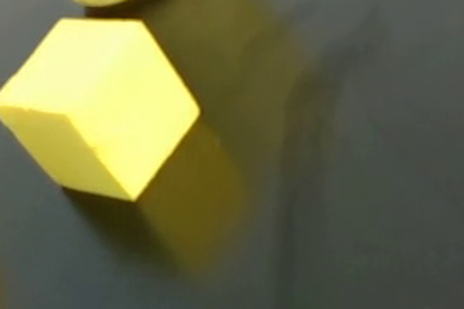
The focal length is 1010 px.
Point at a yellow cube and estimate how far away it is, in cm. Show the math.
Pixel: (97, 104)
Edge pixels: (37, 49), (165, 159)
Apparent size = √((165 - 37)² + (159 - 49)²) = 169 px
True size ≈ 4.1 cm
Depth = focal length × true size / apparent size = 1010 × 4.1 / 169 = 24.5 cm
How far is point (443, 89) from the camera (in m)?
0.215
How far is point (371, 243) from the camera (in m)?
0.198
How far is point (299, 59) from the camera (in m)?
0.247
